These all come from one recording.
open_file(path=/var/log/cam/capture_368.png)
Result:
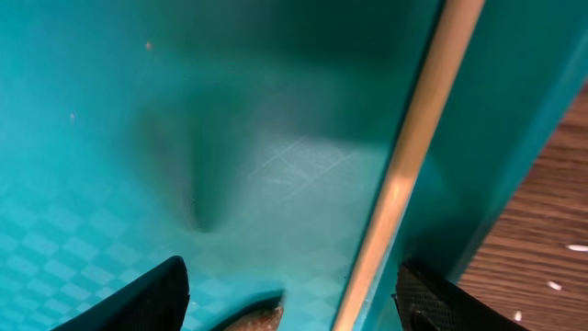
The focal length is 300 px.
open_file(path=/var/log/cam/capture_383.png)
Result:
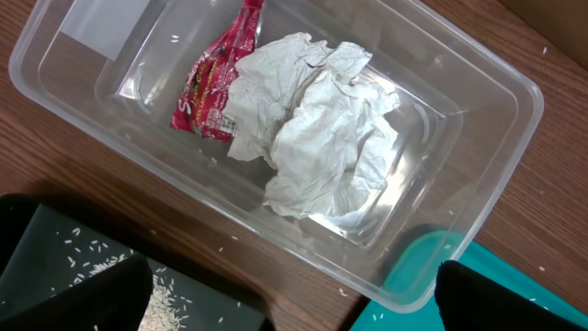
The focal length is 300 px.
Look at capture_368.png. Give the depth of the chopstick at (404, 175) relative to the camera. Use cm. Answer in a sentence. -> Relative to the camera, the chopstick at (404, 175) sits at a depth of 7.9 centimeters.
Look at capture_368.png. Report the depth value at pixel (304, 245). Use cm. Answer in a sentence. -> Measured from the camera, pixel (304, 245) is 10.1 centimeters away.
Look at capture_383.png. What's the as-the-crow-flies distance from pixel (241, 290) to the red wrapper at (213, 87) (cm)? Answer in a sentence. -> The direct distance between pixel (241, 290) and the red wrapper at (213, 87) works out to 20.3 centimeters.
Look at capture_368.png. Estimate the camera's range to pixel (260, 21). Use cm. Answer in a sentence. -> Along the camera's viewing axis, pixel (260, 21) is 6.4 centimeters out.
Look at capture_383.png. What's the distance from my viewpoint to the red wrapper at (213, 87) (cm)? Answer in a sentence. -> The red wrapper at (213, 87) appears at a camera distance of 26.3 centimeters.
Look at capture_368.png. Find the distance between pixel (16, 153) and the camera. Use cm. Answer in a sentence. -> The camera is separated from pixel (16, 153) by 9.3 centimeters.
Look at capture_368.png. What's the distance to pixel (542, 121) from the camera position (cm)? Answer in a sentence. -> Pixel (542, 121) has a depth from the camera of 6.9 centimeters.
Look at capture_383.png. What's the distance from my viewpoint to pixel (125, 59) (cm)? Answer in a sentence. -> From the lens, pixel (125, 59) is about 27.4 centimeters away.
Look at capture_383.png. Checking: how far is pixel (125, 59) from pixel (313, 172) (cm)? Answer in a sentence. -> The segment joining pixel (125, 59) and pixel (313, 172) has a length of 20.2 centimeters.
